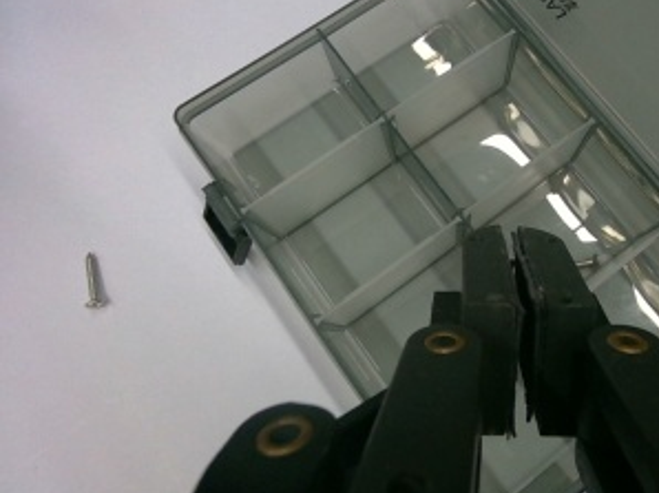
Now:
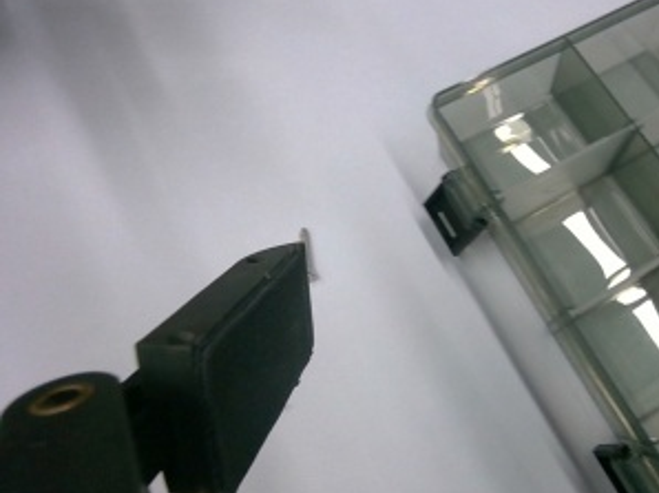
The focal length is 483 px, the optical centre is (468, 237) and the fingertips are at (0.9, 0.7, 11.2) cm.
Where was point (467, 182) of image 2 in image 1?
[220, 198]
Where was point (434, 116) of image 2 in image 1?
[181, 132]
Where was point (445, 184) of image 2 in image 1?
[207, 198]
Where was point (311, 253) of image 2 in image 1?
[99, 279]
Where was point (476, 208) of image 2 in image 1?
[232, 223]
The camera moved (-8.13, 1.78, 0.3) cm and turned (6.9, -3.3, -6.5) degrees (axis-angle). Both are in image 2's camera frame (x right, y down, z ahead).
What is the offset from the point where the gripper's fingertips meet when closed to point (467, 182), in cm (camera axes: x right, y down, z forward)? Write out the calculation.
Match in image 1: (220, 198)
Lens distortion: small
Without the rotation = (220, 198) rotated by (-6.9, 3.3, 6.5) degrees = (258, 231)
Shift in x = 258 - 467 = -209 px
Pixels from centre = 258 - 468 = -210 px
Depth = (focal length · move right - pixels from centre · move ahead) / shift = (483 · (-8.13) - (-210) · 0.3) / (-209) = (-3926.79 - (-63)) / (-209) = -3863.79 / (-209) = 18.5 cm
Right of the camera = (x - centre x) · depth / focal length = (467 - 468) · 18.5 / 483 = 0.0 cm
Down from the camera = (y - centre y) · depth / focal length = (182 - 237) · 18.5 / 483 = -2.1 cm
Offset = (right, down, depth) - fingertips = (0.0, -2.1, 18.5) - (0.9, 0.7, 11.2) = (-0.9, -2.8, 7.3) cm
Would the fingertips close on that exact spot? no
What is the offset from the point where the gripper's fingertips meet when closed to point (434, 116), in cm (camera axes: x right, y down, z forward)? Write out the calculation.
Match in image 1: (181, 132)
Lens distortion: small
Without the rotation = (181, 132) rotated by (-6.9, 3.3, 6.5) degrees = (233, 165)
Shift in x = 233 - 434 = -201 px
Pixels from centre = 233 - 468 = -235 px
Depth = (focal length · move right - pixels from centre · move ahead) / shift = (483 · (-8.13) - (-235) · 0.3) / (-201) = (-3926.79 - (-70.5)) / (-201) = -3856.29 / (-201) = 19.2 cm
Right of the camera = (x - centre x) · depth / focal length = (434 - 468) · 19.2 / 483 = -1.4 cm
Down from the camera = (y - centre y) · depth / focal length = (116 - 237) · 19.2 / 483 = -4.8 cm
Offset = (right, down, depth) - fingertips = (-1.4, -4.8, 19.2) - (0.9, 0.7, 11.2) = (-2.3, -5.5, 8.0) cm
Would the fingertips close on that exact spot? no
